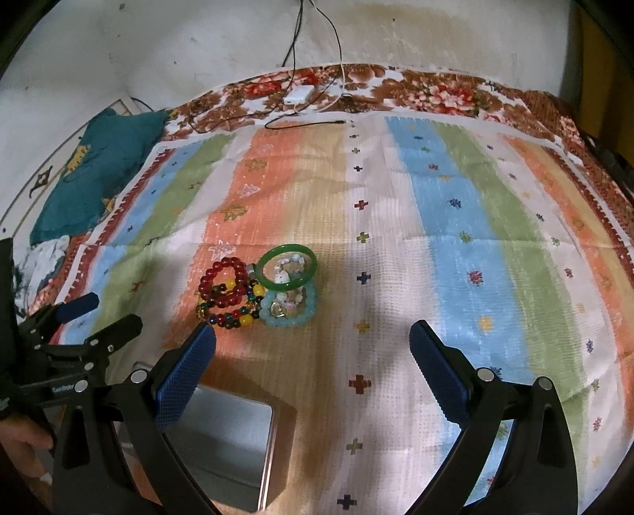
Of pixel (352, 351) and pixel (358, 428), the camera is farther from pixel (352, 351).
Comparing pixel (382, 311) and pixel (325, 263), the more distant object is pixel (325, 263).
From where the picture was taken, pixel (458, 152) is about 406 millimetres away.
